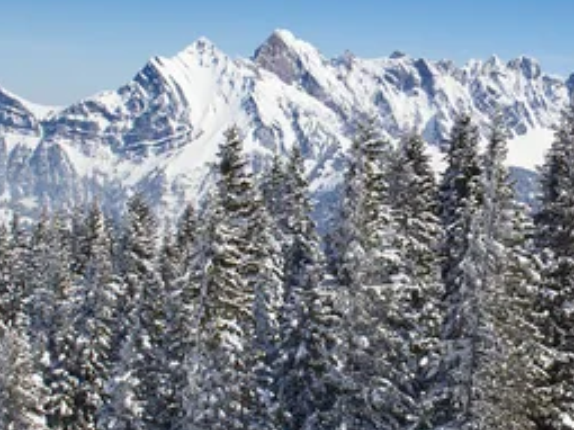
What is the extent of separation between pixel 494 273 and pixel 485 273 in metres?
0.32

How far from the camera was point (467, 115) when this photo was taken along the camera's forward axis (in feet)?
122

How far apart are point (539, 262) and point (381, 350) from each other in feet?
19.3

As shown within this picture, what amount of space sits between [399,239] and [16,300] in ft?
120

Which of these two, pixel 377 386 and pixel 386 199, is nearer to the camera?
pixel 377 386

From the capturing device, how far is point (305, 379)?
29.1 metres

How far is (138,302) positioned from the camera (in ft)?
116

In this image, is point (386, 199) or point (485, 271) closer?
point (485, 271)

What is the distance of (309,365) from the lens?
28866 mm

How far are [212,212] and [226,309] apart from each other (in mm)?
3381

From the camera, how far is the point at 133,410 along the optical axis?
33.8 m

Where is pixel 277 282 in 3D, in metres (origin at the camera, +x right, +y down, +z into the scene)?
(-0.28, 2.35, 31.02)

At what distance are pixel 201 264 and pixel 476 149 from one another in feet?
43.0

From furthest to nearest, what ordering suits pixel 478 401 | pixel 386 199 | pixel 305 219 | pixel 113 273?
1. pixel 113 273
2. pixel 386 199
3. pixel 305 219
4. pixel 478 401

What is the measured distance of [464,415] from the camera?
80.7 ft

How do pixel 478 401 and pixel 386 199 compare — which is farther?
pixel 386 199

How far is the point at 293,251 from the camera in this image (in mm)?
29329

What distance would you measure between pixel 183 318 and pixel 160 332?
403 cm

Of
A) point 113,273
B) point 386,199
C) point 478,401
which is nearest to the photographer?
point 478,401

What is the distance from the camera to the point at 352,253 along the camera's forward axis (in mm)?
27666

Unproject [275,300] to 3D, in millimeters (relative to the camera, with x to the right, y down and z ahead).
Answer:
(-356, 2967, 30870)

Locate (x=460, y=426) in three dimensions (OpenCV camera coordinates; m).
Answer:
(4.96, 6.10, 24.81)

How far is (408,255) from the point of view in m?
31.9
